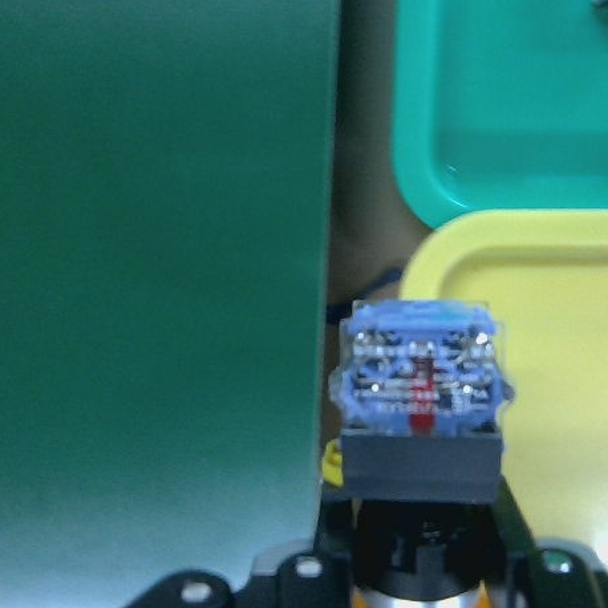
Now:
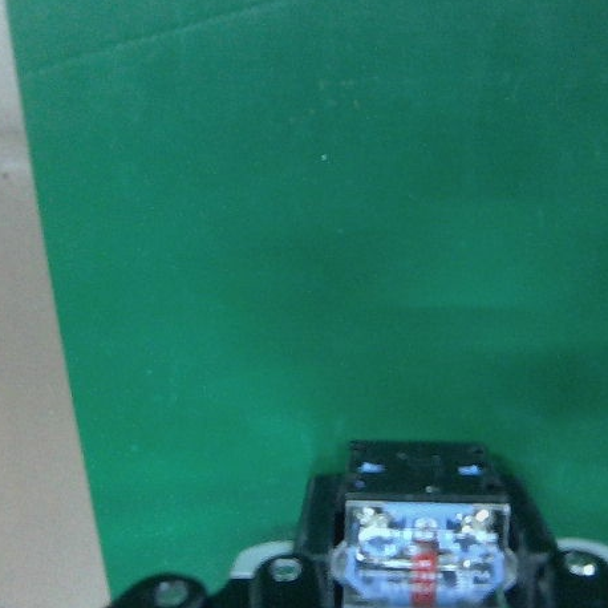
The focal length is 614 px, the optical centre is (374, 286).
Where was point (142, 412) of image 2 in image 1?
out of view
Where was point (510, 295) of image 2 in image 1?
out of view
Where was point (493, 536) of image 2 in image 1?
moved
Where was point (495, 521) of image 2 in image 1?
moved
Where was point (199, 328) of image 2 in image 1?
out of view
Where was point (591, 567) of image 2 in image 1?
on the gripper
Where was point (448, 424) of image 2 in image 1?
out of view
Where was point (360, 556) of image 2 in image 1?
moved
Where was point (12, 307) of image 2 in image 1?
out of view
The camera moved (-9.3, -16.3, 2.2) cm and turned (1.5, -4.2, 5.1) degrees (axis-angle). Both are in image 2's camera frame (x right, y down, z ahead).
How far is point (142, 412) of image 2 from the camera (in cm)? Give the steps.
Same point in image 1: out of view, so can't triangulate
Estimated depth ≈ 13.2 cm
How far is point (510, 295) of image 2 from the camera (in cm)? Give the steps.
Same point in image 1: out of view, so can't triangulate
Estimated depth ≈ 13.0 cm
